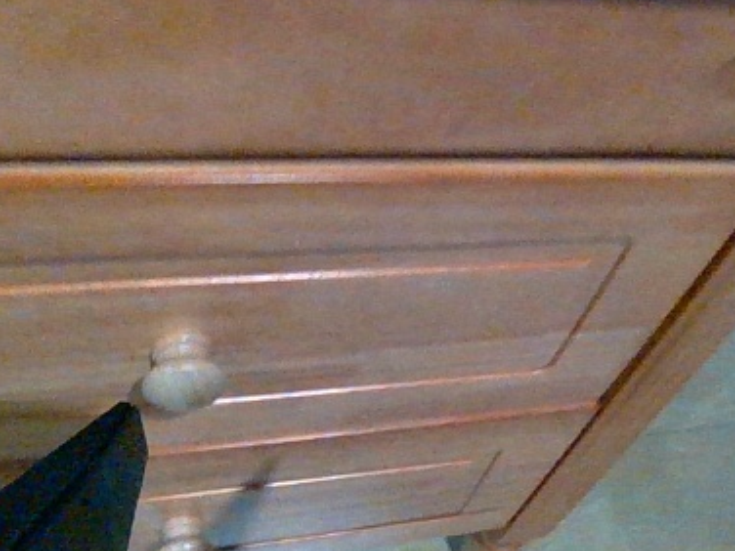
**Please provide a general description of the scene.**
The photo shows a close, tilted view of a wooden piece of furniture with panelled drawer fronts and pale, rounded knobs. A dark, pointed object extends in from the lower left, and a pale greenish-grey surface is visible at the lower right. The image is somewhat grainy, and light reflects along the grooved edges of the wood.

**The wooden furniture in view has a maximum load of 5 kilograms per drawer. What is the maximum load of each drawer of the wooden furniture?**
The maximum load of each drawer is 5 kilograms.

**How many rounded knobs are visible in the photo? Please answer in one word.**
Two

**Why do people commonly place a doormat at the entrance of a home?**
A doormat allows people to wipe dirt and moisture from their shoes before they enter.

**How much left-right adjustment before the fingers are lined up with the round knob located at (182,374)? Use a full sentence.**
The off-center distance of the round knob located at (182,374) from the gripper centerline is 6.4cm left.

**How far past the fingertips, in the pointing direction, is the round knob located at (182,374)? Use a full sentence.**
Looking down the gripper's axis, the fingertips are behind the round knob located at (182,374) by 9.5cm.

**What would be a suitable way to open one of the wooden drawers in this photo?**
Grip the drawer by its knob and pull it gently and steadily straight outwards.

